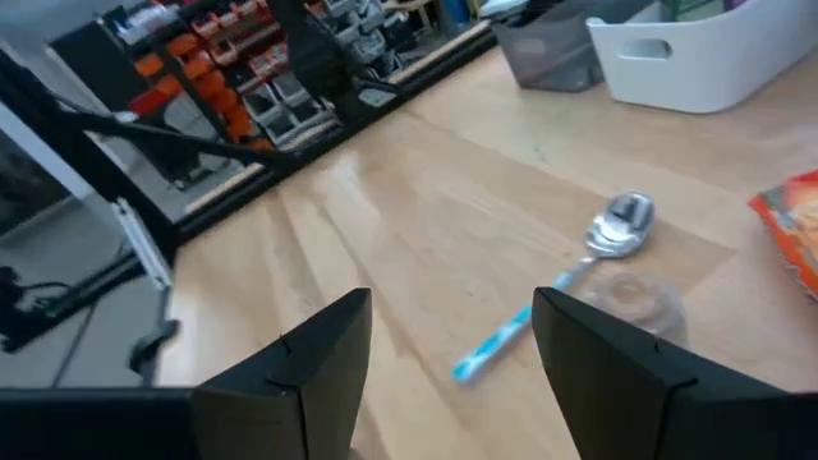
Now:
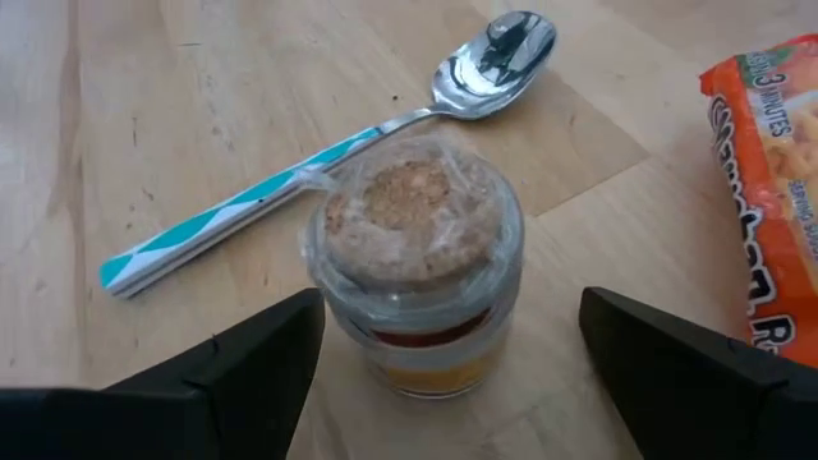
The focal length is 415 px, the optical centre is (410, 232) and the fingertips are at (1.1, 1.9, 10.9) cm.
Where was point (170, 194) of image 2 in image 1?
[464, 331]
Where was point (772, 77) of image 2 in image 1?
[779, 201]
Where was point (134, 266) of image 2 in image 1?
[474, 364]
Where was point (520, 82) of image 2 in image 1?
[642, 231]
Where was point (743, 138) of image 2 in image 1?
[776, 232]
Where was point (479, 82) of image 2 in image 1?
[618, 235]
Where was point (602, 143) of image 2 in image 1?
[703, 251]
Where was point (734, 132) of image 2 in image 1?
[771, 230]
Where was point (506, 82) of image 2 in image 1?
[633, 232]
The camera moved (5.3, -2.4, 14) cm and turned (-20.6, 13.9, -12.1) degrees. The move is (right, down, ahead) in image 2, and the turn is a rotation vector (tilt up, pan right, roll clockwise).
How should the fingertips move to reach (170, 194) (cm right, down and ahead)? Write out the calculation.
In image 1: (464, 331)
Lens distortion: small
Without the rotation = (464, 331) rotated by (20.6, -13.9, 12.1) degrees = (357, 178)
Disparity in x = 357 − 170 = 187 px
Pixels from centre = 357 − 410 = -53 px
Depth = (focal length × move right − pixels from centre × move ahead) / disparity = (415 × 5.3 − (-53) × 14) / 187 = (2199.5 − (-742)) / 187 = 2941.5 / 187 = 15.7 cm
Right of the camera = (x − centre x) × depth / focal length = (170 − 410) × 15.7 / 415 = -9.1 cm
Down from the camera = (y − centre y) × depth / focal length = (194 − 232) × 15.7 / 415 = -1.4 cm
Offset = (right, down, depth) − fingertips = (-9.1, -1.4, 15.7) − (1.1, 1.9, 10.9) = (-10.2, -3.3, 4.8) cm
Between the fingers? no
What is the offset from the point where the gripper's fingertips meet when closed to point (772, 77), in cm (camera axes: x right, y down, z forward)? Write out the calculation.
In image 1: (779, 201)
Lens distortion: small
Without the rotation = (779, 201) rotated by (20.6, -13.9, 12.1) degrees = (656, 123)
Disparity in x = 656 − 772 = -116 px
Pixels from centre = 656 − 410 = 246 px
Depth = (focal length × move right − pixels from centre × move ahead) / disparity = (415 × 5.3 − 246 × 14) / (-116) = (2199.5 − 3444) / (-116) = -1244.5 / (-116) = 10.7 cm
Right of the camera ≈ 9.5 cm
Down from the camera ≈ -4.1 cm
Offset = (right, down, depth) − fingertips = (9.5, -4.1, 10.7) − (1.1, 1.9, 10.9) = (8.4, -6.0, -0.2) cm
Between the fingers? no
